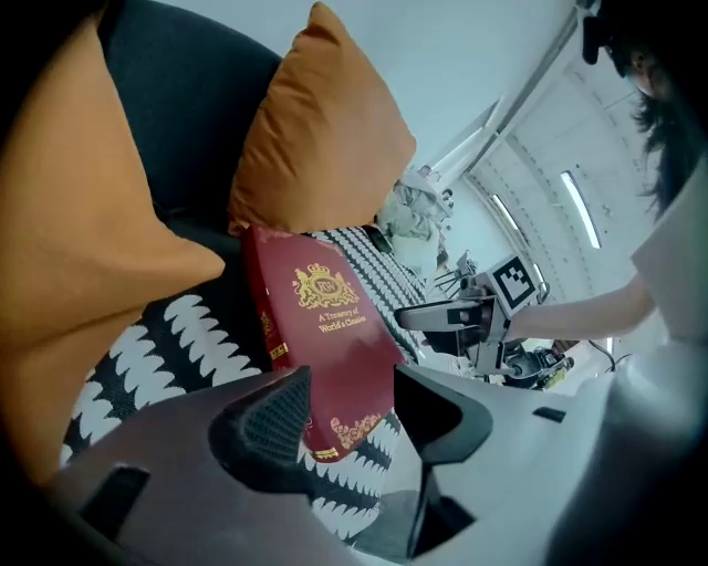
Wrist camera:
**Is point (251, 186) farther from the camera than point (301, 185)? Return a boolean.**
False

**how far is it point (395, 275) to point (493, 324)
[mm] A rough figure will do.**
Around 398mm

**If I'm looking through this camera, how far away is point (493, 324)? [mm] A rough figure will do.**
Around 166mm

